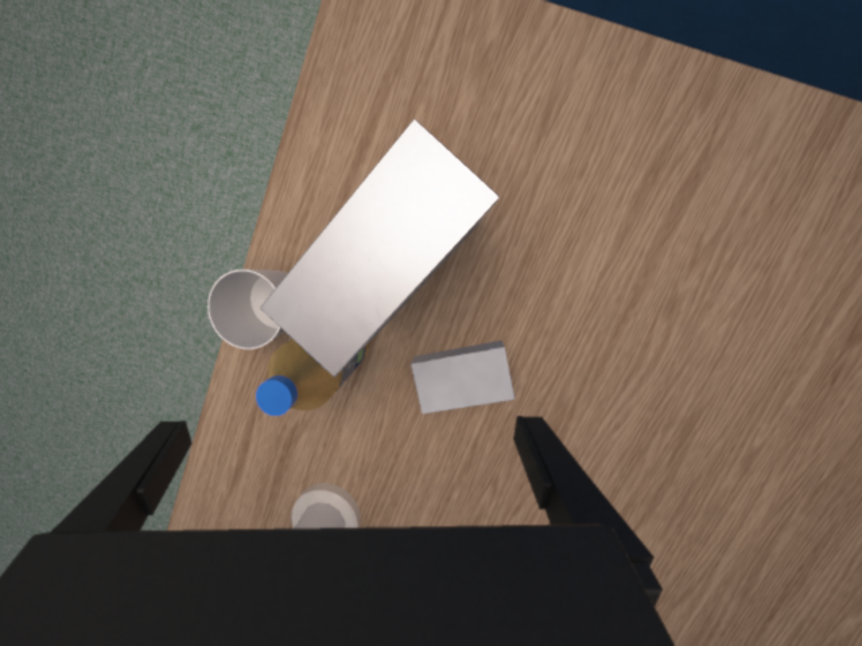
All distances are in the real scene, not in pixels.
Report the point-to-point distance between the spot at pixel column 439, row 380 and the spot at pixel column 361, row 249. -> 25.1 centimetres
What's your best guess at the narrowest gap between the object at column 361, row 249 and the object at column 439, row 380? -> 5.2 centimetres
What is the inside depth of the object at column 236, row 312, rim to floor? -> 8.3 centimetres
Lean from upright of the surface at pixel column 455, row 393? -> 90°
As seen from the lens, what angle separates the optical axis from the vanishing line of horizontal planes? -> 79°
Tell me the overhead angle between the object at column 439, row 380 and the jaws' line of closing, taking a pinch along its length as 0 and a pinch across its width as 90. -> 12°
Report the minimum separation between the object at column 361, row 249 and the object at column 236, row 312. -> 5.0 centimetres
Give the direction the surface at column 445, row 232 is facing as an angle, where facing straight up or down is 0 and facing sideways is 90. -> 0°
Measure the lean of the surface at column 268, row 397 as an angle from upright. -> 90°
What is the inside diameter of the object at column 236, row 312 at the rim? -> 8.2 centimetres
